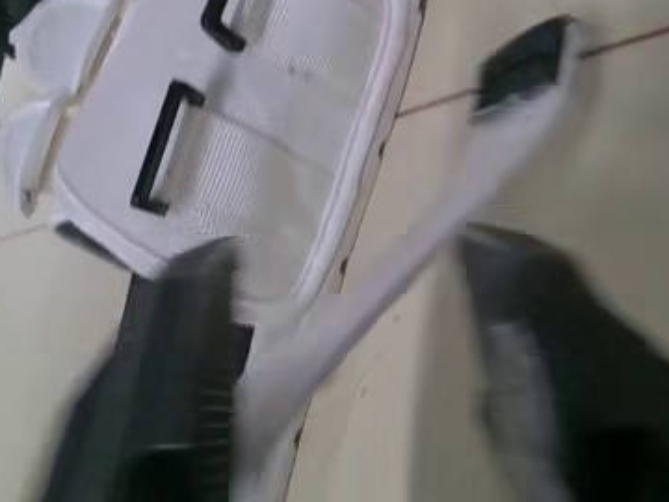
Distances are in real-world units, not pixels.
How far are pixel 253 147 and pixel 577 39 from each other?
3.16 inches

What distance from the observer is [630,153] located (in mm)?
137

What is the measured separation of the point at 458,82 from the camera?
7.02 inches

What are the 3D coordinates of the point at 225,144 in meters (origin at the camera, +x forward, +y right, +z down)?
(0.181, -0.028, -0.027)

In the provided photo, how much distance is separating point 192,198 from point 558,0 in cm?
9.6

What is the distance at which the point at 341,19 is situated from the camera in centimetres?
18.9

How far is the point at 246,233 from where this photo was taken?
186 mm

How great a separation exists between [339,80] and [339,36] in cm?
1.2

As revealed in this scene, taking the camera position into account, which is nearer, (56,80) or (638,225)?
(638,225)

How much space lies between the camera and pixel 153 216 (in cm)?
18.2

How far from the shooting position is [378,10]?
191mm

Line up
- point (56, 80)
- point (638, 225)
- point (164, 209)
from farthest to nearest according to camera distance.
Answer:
point (56, 80) → point (164, 209) → point (638, 225)

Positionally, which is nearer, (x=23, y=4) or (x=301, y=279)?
(x=301, y=279)

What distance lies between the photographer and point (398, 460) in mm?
169

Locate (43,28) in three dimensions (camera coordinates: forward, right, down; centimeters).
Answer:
(29.9, -12.5, -9.5)

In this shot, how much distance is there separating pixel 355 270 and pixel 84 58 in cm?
14.8

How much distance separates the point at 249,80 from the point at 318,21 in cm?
2.5

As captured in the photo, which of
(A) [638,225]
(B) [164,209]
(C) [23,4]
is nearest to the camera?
(A) [638,225]

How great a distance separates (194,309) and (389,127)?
0.413ft

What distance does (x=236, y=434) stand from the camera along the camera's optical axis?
0.075 metres

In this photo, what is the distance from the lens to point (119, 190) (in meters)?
0.190

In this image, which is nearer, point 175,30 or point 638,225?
point 638,225

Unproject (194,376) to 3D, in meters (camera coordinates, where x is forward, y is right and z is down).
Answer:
(0.073, -0.014, 0.012)
